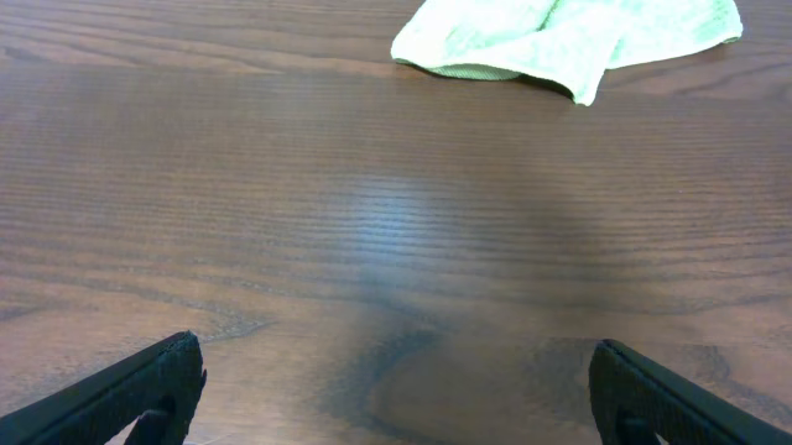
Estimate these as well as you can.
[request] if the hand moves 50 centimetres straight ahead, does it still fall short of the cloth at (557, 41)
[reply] no
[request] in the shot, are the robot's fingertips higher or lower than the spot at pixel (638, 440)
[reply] higher
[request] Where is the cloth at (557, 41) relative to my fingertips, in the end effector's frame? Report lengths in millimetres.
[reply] right: 107, up: 70, forward: 216
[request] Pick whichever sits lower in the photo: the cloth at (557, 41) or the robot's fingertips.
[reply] the robot's fingertips
